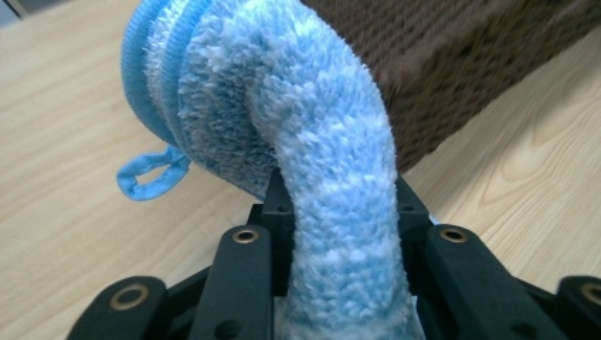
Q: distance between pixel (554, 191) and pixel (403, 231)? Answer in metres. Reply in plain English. The 3D distance between pixel (554, 191) and pixel (403, 231) comes to 0.198 metres.
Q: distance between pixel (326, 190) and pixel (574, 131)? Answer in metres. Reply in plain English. The 3D distance between pixel (326, 190) and pixel (574, 131) comes to 0.265 metres.
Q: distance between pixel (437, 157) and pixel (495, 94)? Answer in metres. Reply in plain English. The 3D distance between pixel (437, 157) and pixel (495, 94) comes to 0.078 metres.
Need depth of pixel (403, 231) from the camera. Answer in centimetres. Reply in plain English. The distance between the lens and pixel (403, 231) is 7.9 centimetres.
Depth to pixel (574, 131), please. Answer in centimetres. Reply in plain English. The z-distance from the camera to pixel (574, 131) is 23.6 centimetres.
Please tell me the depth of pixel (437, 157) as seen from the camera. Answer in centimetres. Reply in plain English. The distance between the lens and pixel (437, 157) is 22.9 centimetres.
